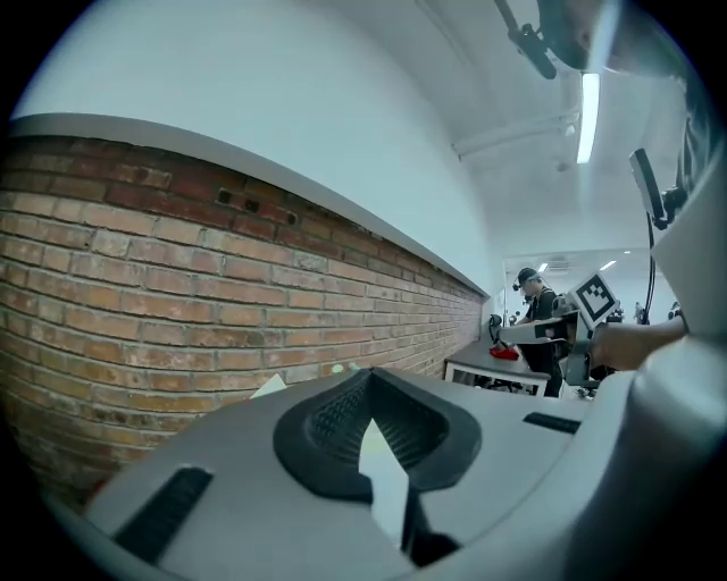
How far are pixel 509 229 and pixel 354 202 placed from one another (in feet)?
10.251

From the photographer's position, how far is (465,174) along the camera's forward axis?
1.583 metres

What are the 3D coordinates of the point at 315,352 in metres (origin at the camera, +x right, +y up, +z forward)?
(-0.168, -0.209, 0.523)

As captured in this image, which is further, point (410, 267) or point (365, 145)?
point (410, 267)

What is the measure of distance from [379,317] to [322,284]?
31.4cm

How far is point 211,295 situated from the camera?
1.081 feet

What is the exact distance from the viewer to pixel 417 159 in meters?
0.760

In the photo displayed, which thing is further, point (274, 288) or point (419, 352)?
point (419, 352)

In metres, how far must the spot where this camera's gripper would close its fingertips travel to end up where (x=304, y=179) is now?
0.440

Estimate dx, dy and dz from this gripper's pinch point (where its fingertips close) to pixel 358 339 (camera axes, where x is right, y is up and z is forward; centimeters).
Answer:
(-4.3, -15.0, 54.3)

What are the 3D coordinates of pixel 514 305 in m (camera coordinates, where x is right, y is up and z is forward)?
(3.027, -0.373, 2.921)

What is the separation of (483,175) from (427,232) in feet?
7.625

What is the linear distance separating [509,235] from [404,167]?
2773mm

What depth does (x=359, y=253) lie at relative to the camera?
2.183ft

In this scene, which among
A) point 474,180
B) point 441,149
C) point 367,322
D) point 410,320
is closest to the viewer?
point 367,322

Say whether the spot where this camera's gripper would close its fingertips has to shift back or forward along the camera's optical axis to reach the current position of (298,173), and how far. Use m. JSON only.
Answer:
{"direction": "forward", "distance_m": 0.232}

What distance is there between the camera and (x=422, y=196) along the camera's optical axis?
759mm

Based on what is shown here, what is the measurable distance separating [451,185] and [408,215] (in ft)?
2.746

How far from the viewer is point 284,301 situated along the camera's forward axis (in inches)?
18.16

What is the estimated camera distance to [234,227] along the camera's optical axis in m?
0.364

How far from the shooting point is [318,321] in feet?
1.762

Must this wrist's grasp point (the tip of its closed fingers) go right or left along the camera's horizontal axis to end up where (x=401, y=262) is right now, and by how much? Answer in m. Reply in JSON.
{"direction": "right", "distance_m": 0.166}

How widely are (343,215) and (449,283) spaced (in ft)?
3.728

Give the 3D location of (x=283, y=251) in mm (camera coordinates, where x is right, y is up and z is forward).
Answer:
(-241, 105, 460)

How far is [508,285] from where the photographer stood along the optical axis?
2855 millimetres

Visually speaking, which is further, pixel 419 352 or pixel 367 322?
pixel 419 352

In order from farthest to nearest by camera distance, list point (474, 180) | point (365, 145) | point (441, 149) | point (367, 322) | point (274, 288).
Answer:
point (474, 180) → point (441, 149) → point (367, 322) → point (365, 145) → point (274, 288)
